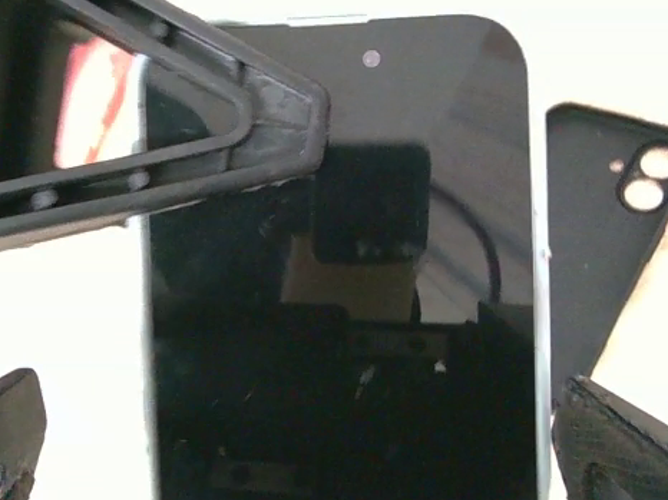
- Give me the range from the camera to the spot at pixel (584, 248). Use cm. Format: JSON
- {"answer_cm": 28.1}
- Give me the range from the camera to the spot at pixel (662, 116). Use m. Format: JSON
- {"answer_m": 0.289}
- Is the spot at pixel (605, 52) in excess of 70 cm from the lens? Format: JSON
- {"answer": false}
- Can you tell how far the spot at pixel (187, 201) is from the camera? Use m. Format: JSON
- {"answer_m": 0.096}
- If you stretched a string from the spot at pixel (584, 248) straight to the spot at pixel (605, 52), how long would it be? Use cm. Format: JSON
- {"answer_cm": 11.4}
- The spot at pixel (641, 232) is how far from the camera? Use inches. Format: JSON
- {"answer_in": 10.8}
